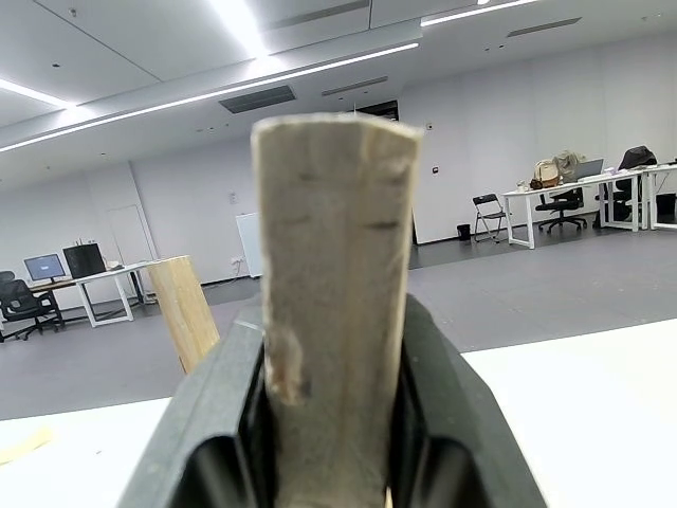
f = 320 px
Tell me how far into the scene the spot at (278, 307) sits, measured from the camera. [inches] Number only.

2.4

Give an estimate of the distance between the spot at (426, 325) and the spot at (278, 307). [inches] Number only.

1.3

Can you tell how far the spot at (317, 430) is from the camera, in inches? Number only.

2.5

What's the distance from my viewpoint to the spot at (426, 325), in inches? Number only.

2.8

Along the viewing direction, how far away is the spot at (379, 438), in inches? Number only.

2.5

